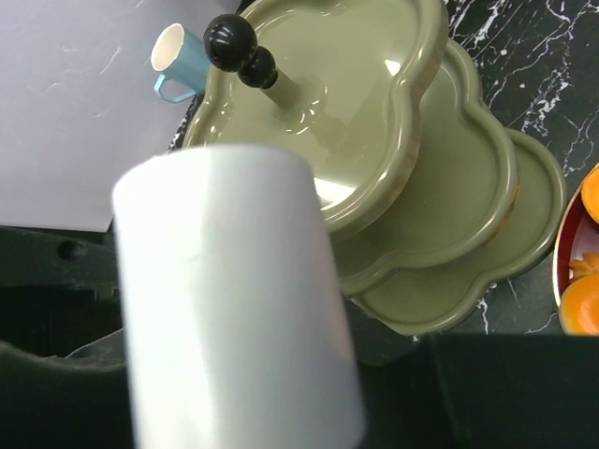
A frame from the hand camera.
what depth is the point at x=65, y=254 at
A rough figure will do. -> Looks like 6 inches.
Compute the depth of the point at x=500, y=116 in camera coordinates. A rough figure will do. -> Around 17 inches.
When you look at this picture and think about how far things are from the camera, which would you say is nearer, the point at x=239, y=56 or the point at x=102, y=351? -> I'd say the point at x=102, y=351.
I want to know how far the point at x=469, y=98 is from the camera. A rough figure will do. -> Estimated at 12 inches.
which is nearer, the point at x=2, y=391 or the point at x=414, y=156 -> The point at x=2, y=391.
